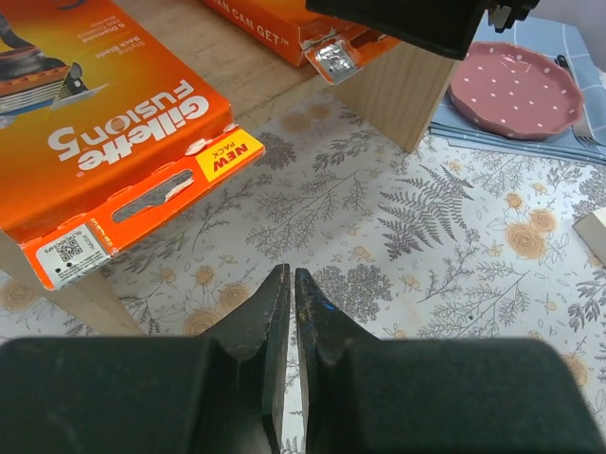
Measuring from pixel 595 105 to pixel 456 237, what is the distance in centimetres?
33.4

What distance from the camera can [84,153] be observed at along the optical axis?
0.478ft

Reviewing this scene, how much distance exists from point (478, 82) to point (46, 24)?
54.3cm

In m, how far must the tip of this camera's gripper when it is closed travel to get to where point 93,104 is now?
0.113

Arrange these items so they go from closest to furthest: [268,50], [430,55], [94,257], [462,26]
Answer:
[94,257], [462,26], [268,50], [430,55]

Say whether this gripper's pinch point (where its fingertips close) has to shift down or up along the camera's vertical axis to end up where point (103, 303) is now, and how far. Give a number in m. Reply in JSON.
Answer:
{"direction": "down", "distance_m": 0.028}

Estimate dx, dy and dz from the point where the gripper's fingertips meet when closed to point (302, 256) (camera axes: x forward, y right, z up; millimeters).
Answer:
(245, 9, -10)

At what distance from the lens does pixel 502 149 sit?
1.614 feet

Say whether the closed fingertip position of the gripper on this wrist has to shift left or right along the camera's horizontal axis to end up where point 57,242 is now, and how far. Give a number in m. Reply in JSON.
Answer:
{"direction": "left", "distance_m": 0.085}

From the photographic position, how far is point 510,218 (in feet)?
1.434

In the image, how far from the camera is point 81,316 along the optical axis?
0.218 metres

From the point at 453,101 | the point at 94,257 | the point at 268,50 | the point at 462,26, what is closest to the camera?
the point at 94,257

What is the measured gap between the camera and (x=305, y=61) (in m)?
0.212

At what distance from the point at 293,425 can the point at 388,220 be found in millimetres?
234

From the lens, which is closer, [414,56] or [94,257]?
[94,257]

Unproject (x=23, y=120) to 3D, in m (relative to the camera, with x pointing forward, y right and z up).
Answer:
(0.151, -0.112, 0.045)

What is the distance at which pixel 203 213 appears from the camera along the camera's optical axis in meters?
0.413

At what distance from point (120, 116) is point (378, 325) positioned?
0.293 meters

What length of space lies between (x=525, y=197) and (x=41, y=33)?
0.494 m

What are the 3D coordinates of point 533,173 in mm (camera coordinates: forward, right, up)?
(475, 307, 74)

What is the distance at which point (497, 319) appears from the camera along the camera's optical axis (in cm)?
37.3

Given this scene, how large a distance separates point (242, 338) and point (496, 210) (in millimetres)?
445

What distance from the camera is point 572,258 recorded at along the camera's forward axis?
414 millimetres

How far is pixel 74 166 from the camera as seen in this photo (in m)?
0.141

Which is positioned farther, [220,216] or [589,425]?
[220,216]

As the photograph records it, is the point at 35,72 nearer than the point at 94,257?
No

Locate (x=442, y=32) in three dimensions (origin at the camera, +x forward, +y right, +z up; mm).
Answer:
(159, 64, 86)
